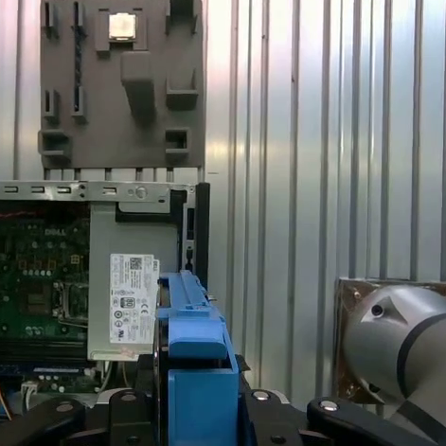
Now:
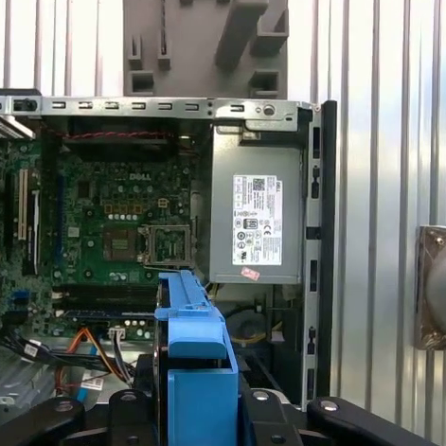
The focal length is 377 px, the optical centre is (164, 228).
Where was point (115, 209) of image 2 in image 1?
[29, 265]
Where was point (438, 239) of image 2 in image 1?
[355, 292]
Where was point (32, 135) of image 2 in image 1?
out of view
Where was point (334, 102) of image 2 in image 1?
[207, 184]
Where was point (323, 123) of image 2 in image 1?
[197, 204]
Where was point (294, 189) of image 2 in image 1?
[171, 268]
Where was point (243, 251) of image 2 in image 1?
[121, 329]
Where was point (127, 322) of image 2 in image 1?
[41, 376]
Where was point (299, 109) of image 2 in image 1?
[172, 191]
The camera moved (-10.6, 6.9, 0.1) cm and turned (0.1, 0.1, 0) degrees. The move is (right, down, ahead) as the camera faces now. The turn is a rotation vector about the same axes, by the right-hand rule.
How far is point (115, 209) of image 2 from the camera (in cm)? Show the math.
In image 1: (29, 265)
Lens distortion: small
With the camera's turn undone = (29, 265) rotated by (-0.1, -0.1, 0) degrees = (28, 266)
Parallax in x = 28 − 115 = -87 px
Pixels from centre = 28 − 164 = -136 px
Depth = (focal length × move right − pixels from centre × move ahead) / parallax = (377 × (-10.6) − (-136) × 0.1) / (-87) = (-3996.2 − (-13.6)) / (-87) = -3982.6 / (-87) = 45.8 cm
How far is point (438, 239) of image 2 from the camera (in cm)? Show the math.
In image 1: (355, 292)
Lens distortion: too large to triangulate
Estimated depth ≈ 47.0 cm
